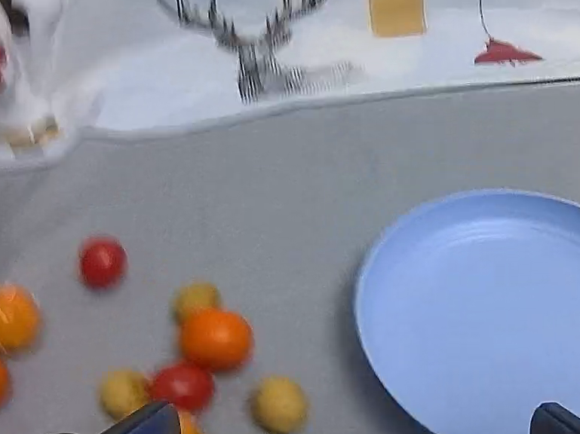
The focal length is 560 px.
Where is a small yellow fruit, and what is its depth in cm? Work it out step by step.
Location: (279, 406)
Edges: (255, 389), (304, 421)
Span in the image = √((304 − 255)² + (421 − 389)²) = 59 px
Physical span ≈ 3.0 cm
Depth = focal length × physical span ÷ span in the image = 560 × 3.0 ÷ 59 = 28.5 cm
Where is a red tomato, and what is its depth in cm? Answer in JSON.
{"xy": [182, 386], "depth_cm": 26.7}
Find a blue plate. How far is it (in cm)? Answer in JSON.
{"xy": [496, 304], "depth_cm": 33.0}
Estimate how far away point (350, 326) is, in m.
0.323
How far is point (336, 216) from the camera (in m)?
0.386
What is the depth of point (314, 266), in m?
0.355
